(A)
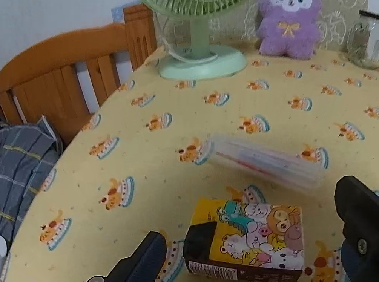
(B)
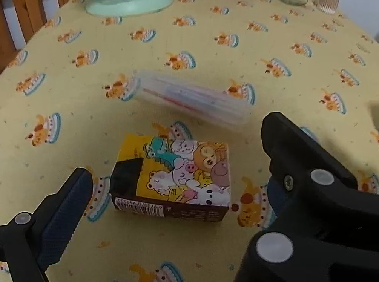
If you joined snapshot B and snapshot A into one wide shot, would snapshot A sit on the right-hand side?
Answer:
no
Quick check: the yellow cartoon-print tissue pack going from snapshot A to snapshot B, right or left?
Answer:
left
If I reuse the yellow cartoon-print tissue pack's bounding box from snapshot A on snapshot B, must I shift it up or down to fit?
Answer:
up
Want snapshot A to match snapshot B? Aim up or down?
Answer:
down
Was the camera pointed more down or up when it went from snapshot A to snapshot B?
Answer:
down
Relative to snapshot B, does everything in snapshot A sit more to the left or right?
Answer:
right
